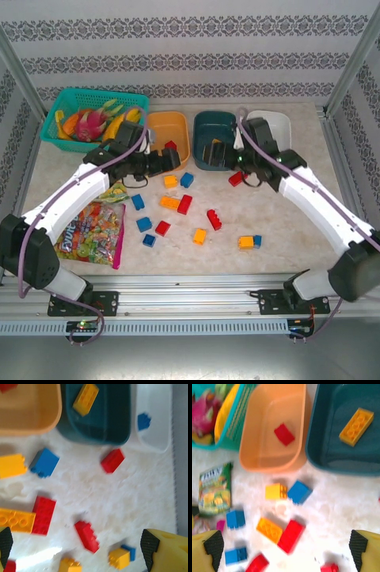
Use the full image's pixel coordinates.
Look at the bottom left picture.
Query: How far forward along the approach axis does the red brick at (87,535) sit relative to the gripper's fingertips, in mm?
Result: Approx. 154 mm.
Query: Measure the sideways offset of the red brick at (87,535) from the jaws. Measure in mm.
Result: Right by 21 mm.
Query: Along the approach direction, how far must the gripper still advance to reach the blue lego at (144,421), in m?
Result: Approx. 0.365 m.
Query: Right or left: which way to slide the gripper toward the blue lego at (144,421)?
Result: Right.
